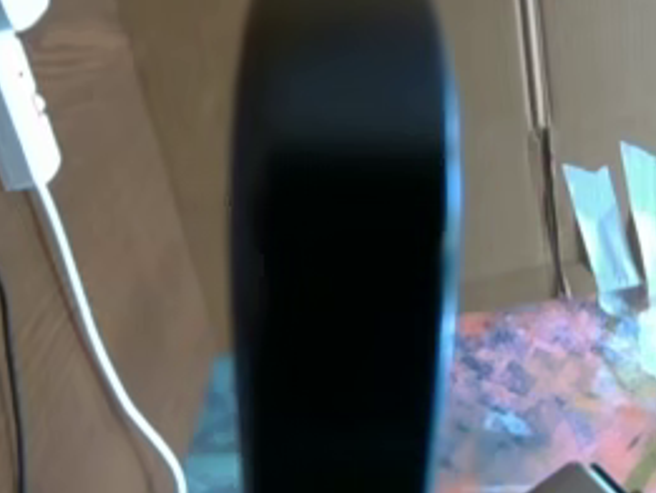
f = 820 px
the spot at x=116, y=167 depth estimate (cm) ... 78.8
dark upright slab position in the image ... x=335, y=260
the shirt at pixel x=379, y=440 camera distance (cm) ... not in frame
